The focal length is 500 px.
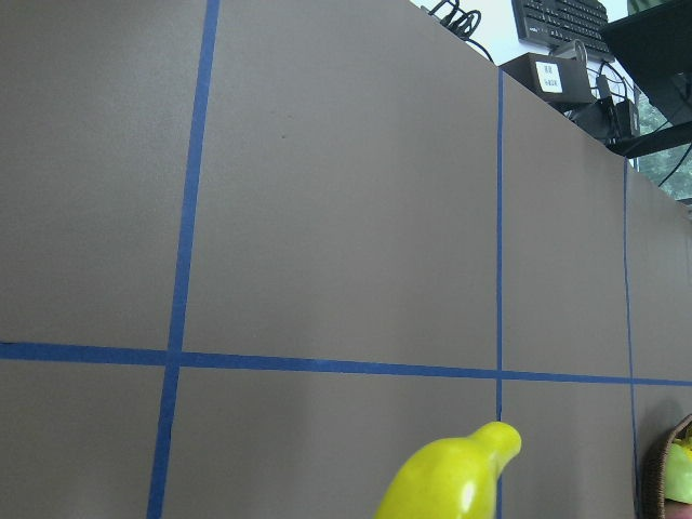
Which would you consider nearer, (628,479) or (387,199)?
(387,199)

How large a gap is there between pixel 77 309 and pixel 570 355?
635mm

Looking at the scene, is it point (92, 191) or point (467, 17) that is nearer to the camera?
point (92, 191)

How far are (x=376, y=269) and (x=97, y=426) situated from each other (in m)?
0.264

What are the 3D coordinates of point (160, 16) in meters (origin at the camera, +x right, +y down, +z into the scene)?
(-0.133, -0.175, 0.358)

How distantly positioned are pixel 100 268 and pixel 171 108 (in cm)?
12.4

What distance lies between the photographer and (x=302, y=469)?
0.395 meters

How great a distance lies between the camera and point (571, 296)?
0.727 meters

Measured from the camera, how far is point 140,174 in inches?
13.26

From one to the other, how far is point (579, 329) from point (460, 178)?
325 millimetres

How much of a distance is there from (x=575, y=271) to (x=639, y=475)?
1.217 ft

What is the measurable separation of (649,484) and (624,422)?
114mm

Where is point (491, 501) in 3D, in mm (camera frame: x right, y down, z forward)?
(49, 82, 171)

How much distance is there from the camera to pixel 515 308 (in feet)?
2.050

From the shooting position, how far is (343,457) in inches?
16.66

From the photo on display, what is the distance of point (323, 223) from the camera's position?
43.8 centimetres

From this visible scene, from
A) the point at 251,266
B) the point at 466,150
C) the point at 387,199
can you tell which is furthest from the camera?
the point at 466,150

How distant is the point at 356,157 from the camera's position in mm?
472

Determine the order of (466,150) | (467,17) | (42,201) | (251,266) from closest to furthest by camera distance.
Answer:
(42,201), (251,266), (466,150), (467,17)

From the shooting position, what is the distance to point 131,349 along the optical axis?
12.64 inches

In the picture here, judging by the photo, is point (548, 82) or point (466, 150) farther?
point (548, 82)

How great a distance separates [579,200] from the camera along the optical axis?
78.0cm

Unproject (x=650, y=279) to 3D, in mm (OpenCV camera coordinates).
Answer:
(576, 34, 949)
